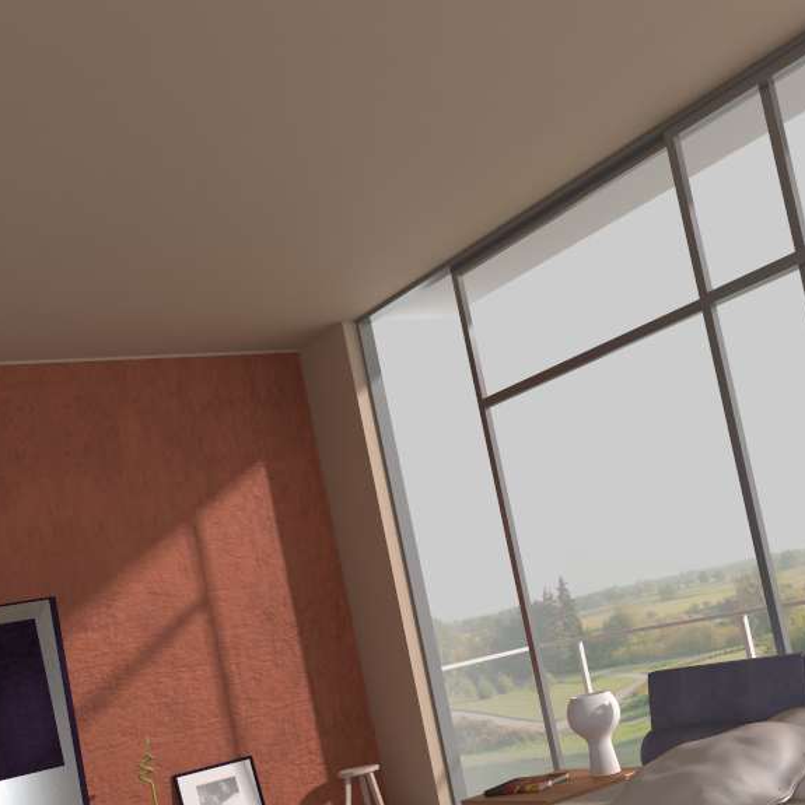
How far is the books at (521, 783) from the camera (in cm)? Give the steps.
Edges: (483, 792), (568, 777)
Actual span ≈ 36.6 cm
Span in pixels = √((568 - 483)² + (792 - 777)²) = 86 px
Focal length ≈ 1240 px
Distance = focal length · actual span / span in pixels = 1240 · 36.6 / 86 = 527.7 cm
